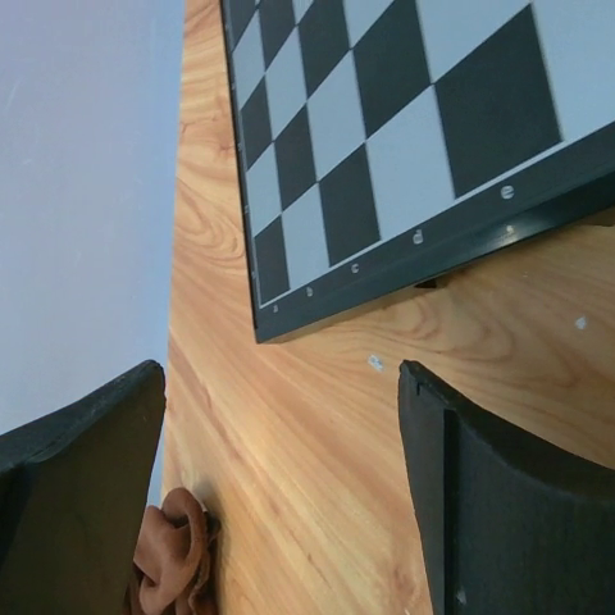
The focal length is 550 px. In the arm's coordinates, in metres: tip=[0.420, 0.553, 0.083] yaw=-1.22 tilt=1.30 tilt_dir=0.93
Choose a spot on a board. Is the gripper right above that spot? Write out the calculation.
Board: at (452, 122)
Where the gripper would land: (427, 372)
Offset right in the picture ≈ 0.036 m
Offset up in the picture ≈ 0.063 m
Picture right, in the arm's axes = (cos(yaw), sin(yaw)) = (cos(-1.22), sin(-1.22)) = (0.344, -0.939)
Picture up, in the arm's axes = (-sin(yaw), cos(yaw)) = (0.939, 0.344)
Move = offset right × picture right + offset up × picture up = 0.036 × (0.344, -0.939) + 0.063 × (0.939, 0.344) = (0.072, -0.012) m
Target = tip + move = (0.420, 0.553) + (0.072, -0.012) = (0.492, 0.541) m
Distance to move = √(0.072² + (-0.012)²) = 0.073 m
Lined up (within 0.02 m)? 0.073 ≥ 0.02, so no
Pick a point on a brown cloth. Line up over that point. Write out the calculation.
Brown cloth: at (169, 590)
Where the gripper would land: (427, 372)
Offset right in the picture ≈ -0.219 m
Offset up in the picture ≈ -0.145 m
Picture right, in the arm's axes = (cos(yaw), sin(yaw)) = (cos(-1.22), sin(-1.22)) = (0.344, -0.939)
Picture up, in the arm's axes = (-sin(yaw), cos(yaw)) = (0.939, 0.344)
Move = offset right × picture right + offset up × picture up = -0.219 × (0.344, -0.939) + (-0.145) × (0.939, 0.344) = (-0.211, 0.156) m
Target = tip + move = (0.420, 0.553) + (-0.211, 0.156) = (0.209, 0.709) m
Distance to move = √((-0.211)² + 0.156²) = 0.262 m
Lined up before the move (within 0.02 m)? 0.262 ≥ 0.02, so no
